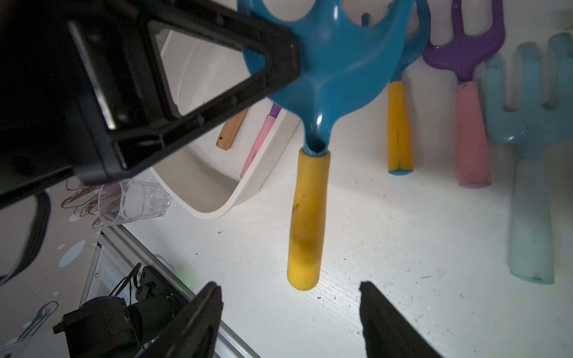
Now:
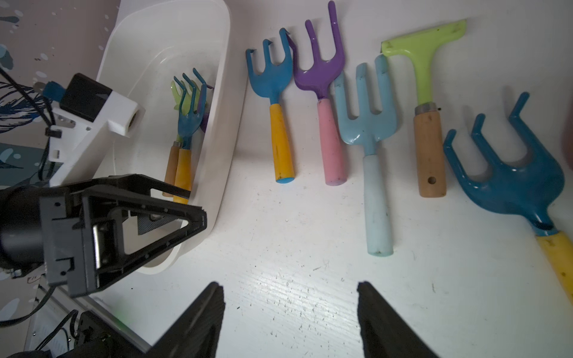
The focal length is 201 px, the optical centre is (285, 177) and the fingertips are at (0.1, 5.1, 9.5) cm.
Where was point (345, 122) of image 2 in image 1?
[497, 114]
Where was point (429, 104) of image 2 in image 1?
out of view
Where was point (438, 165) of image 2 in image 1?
out of view
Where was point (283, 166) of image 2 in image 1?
[404, 156]
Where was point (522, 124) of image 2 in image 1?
out of view
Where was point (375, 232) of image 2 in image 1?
[533, 253]
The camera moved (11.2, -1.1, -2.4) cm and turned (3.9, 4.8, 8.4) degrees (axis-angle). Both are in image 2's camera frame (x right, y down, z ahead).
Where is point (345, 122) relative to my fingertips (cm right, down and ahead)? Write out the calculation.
Same point in image 1: (497, 114)
Lens distortion: small
With the camera's turn undone = (497, 114) rotated by (-3.9, -4.8, -8.4) degrees = (451, 107)
Parallax in x = 451 − 345 = 106 px
Pixels from centre = 451 − 285 = 166 px
Depth = (focal length × move right − pixels from centre × move ahead) / parallax = (201 × 11.2 − 166 × (-2.4)) / 106 = (2251.2 − (-398.4)) / 106 = 2649.6 / 106 = 25.0 cm
Right of the camera ≈ 7.4 cm
Down from the camera ≈ -6.4 cm
From the fingertips = (right, down, depth) − fingertips = (7.4, -6.4, 25.0) − (0.1, 5.1, 9.5) = (7.3, -11.5, 15.5) cm
Between the fingers? no
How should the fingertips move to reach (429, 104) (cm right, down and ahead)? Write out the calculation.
Same point in image 1: out of view, so can't triangulate
Estimated depth ≈ 20.4 cm
Right of the camera ≈ 14.7 cm
Down from the camera ≈ -6.9 cm
From the fingertips = (right, down, depth) − fingertips = (14.7, -6.9, 20.4) − (0.1, 5.1, 9.5) = (14.6, -12.0, 10.9) cm
Between the fingers? no
